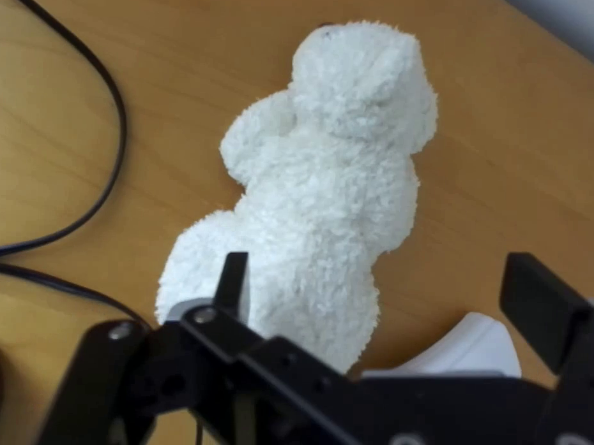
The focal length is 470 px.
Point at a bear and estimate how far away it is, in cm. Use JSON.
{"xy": [333, 177], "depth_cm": 19.7}
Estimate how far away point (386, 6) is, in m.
0.278
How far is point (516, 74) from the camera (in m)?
0.311
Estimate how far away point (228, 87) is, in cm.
24.6
